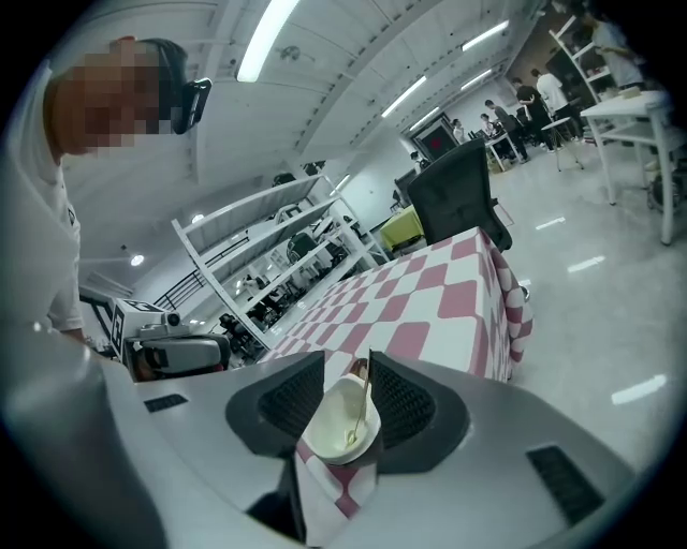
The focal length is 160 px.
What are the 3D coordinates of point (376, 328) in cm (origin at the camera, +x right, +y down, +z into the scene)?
(6.9, 11.9, 34.0)

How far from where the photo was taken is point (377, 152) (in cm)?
438.2

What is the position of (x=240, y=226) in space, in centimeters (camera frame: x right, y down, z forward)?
(-129.7, -59.5, 179.5)

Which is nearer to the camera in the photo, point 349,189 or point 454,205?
point 454,205

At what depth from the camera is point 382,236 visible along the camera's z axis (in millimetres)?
2552

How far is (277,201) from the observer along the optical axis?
76.09 inches

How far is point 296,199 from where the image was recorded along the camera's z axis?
239.8cm

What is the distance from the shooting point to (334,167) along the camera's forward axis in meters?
4.921

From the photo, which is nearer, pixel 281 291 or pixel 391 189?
pixel 391 189

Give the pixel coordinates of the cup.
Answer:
[341,419]

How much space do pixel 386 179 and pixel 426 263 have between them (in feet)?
17.972

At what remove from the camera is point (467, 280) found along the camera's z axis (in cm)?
25.7

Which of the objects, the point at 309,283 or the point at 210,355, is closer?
the point at 210,355

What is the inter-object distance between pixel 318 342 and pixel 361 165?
5.897 metres

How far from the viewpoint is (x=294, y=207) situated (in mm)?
1917

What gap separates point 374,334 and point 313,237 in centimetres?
184.1

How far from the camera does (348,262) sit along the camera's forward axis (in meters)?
2.210

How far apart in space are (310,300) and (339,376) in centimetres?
145.5
